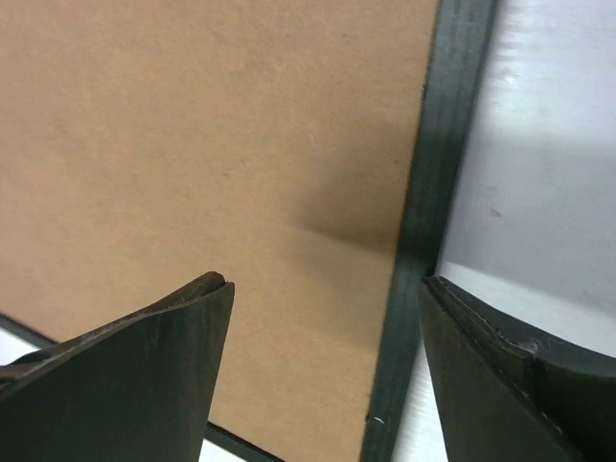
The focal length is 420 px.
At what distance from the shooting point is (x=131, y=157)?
8.09 inches

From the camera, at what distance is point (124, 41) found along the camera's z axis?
0.587 ft

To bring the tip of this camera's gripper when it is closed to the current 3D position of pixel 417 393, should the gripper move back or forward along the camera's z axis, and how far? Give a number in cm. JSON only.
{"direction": "forward", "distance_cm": 3.6}

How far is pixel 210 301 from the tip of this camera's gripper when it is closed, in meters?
0.04

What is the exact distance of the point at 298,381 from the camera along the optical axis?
21.4cm

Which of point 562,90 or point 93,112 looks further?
point 93,112

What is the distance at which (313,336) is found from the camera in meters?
0.20

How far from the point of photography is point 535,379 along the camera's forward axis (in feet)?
0.21

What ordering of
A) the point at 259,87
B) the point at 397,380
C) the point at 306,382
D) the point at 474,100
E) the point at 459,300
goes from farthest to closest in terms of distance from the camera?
the point at 306,382 → the point at 397,380 → the point at 259,87 → the point at 474,100 → the point at 459,300

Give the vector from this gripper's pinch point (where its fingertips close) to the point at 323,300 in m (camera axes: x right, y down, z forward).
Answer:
(0.002, 0.013, 0.036)

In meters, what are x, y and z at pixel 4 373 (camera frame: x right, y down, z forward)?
(-0.044, 0.021, 0.063)

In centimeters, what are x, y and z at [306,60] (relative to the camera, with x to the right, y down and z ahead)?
(0.0, -6.0, 14.7)

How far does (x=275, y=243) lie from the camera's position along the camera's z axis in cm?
18.5

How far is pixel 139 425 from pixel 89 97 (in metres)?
0.17

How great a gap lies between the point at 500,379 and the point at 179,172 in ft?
0.53

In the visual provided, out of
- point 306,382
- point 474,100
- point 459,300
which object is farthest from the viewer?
point 306,382

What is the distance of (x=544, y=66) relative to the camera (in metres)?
0.12

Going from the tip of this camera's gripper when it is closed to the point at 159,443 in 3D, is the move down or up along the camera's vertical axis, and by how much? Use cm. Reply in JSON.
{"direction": "down", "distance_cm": 2.8}

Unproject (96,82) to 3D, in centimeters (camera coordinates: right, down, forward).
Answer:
(-9.7, -6.9, 19.6)

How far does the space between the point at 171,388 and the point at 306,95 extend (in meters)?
0.11

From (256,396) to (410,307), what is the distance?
0.12 metres

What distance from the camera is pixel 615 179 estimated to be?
12.3 cm

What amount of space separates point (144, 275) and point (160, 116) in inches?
3.74

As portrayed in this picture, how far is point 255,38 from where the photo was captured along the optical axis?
5.93 inches

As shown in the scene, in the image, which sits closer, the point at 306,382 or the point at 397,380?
the point at 397,380

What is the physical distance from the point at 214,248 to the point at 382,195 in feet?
0.29

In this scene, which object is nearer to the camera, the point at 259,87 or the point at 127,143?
the point at 259,87
